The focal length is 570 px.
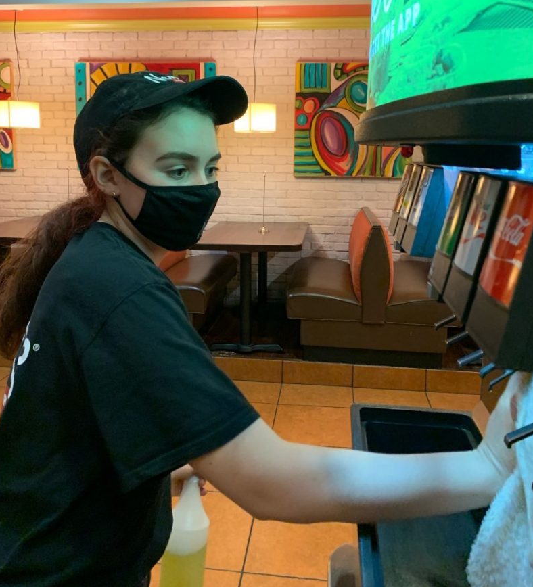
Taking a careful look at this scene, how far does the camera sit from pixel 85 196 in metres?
1.10

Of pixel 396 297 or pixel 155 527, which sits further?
pixel 396 297

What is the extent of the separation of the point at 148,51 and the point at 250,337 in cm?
286

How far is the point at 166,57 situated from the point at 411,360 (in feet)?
11.3

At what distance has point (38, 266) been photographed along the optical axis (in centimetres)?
105

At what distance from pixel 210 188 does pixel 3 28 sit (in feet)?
17.4

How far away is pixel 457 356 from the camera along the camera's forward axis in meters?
4.10

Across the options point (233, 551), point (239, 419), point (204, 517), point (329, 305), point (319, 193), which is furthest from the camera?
point (319, 193)

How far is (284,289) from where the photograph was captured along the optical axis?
537cm

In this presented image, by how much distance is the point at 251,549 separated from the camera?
2.29m

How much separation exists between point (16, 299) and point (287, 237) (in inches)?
127

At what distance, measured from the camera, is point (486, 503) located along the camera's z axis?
77 centimetres

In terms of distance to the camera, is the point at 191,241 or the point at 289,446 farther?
the point at 191,241

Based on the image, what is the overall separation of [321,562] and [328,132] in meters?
3.77

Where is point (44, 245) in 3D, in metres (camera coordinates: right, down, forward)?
(-0.42, -0.09, 1.06)

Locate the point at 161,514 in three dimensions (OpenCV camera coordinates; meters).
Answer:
(-0.19, 0.40, 1.02)

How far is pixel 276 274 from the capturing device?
537 centimetres

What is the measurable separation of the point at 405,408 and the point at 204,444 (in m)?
0.80

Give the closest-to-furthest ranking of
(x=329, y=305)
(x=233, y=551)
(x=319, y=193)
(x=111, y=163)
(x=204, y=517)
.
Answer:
1. (x=111, y=163)
2. (x=204, y=517)
3. (x=233, y=551)
4. (x=329, y=305)
5. (x=319, y=193)

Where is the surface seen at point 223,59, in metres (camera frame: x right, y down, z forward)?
(-0.39, -2.11, 5.08)

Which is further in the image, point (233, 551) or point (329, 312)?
point (329, 312)

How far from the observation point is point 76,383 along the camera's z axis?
0.77 meters

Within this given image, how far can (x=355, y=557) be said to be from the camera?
126 cm
